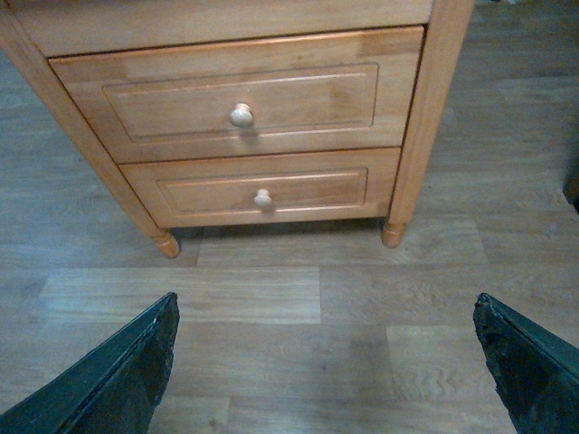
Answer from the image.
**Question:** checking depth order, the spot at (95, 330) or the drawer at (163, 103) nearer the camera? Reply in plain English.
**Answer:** The closer one is the drawer at (163, 103).

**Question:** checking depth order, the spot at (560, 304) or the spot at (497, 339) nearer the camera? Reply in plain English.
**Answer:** The closer one is the spot at (497, 339).

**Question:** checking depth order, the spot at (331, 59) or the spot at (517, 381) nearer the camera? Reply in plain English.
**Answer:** The closer one is the spot at (517, 381).

